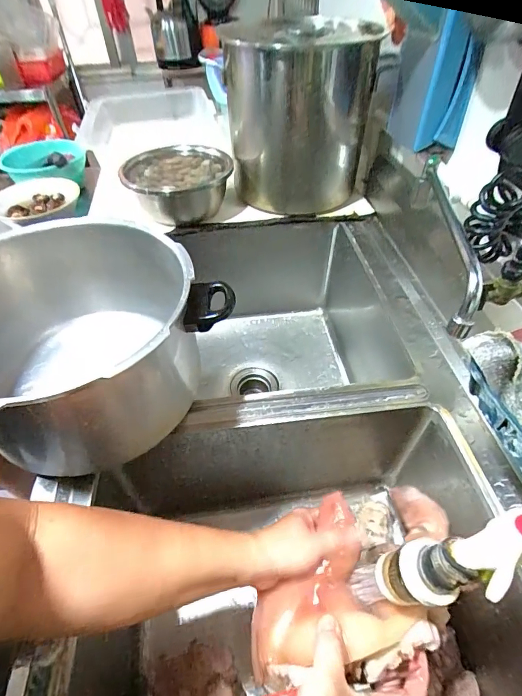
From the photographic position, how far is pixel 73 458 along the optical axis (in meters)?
0.422

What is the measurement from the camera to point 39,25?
5.427 feet

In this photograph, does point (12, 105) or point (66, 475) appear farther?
point (12, 105)

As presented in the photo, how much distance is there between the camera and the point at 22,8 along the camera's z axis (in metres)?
1.648

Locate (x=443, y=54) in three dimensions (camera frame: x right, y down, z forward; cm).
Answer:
(25.3, -40.7, 52.0)

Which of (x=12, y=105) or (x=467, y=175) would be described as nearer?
(x=467, y=175)

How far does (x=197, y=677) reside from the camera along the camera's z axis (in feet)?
1.647

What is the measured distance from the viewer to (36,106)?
1605 millimetres

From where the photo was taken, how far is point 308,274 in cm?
102.5

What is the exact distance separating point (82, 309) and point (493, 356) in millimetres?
559

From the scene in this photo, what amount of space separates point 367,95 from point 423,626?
84.1cm

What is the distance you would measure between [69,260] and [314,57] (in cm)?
53.4

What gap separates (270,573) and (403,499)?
188mm

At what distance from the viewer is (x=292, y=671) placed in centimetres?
34.4

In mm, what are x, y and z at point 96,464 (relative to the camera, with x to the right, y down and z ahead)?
(-190, 135, 435)

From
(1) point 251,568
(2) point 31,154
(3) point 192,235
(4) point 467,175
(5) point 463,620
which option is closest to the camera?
(1) point 251,568

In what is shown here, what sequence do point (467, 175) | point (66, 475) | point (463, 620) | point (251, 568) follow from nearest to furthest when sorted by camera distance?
point (251, 568) < point (66, 475) < point (463, 620) < point (467, 175)

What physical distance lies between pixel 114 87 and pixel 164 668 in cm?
227.4

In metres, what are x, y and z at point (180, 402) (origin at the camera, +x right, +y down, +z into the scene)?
(-0.103, 0.070, 0.482)

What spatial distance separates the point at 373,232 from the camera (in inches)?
32.47

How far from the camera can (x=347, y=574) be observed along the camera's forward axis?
37.1cm

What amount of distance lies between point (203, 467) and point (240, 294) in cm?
62.7

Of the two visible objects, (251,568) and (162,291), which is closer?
(251,568)
